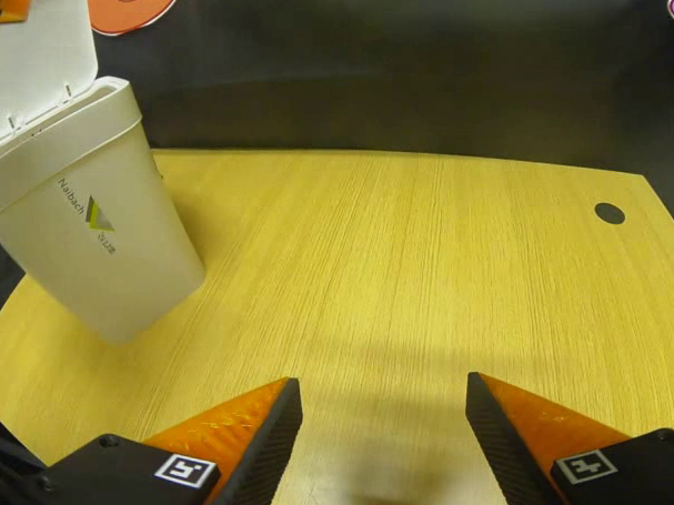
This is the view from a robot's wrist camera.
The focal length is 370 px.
depth of the surface at (650, 158) ... 415 mm.
the surface at (352, 117) range from camera ... 523 mm.
the surface at (341, 290) distance from lens ... 408 mm.
the surface at (494, 291) depth estimate ... 375 mm.
the surface at (341, 290) ↔ the surface at (500, 454) distance ... 318 mm.
measured depth of the surface at (124, 112) ... 252 mm.
the surface at (500, 454) depth (from camera) ... 95 mm.
